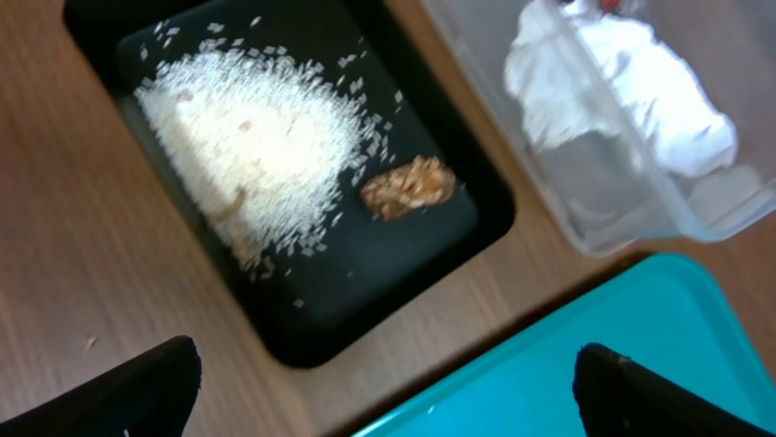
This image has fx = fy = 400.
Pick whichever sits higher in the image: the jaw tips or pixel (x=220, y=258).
pixel (x=220, y=258)
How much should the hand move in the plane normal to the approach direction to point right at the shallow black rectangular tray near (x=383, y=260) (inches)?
0.2in left, 3.0in down
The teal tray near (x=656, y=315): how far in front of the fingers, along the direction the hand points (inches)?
7.0in
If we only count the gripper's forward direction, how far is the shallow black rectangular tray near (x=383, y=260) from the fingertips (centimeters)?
16.8cm
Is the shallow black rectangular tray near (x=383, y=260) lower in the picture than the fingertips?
no
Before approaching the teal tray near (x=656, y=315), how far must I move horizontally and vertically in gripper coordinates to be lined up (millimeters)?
214mm right, 134mm down
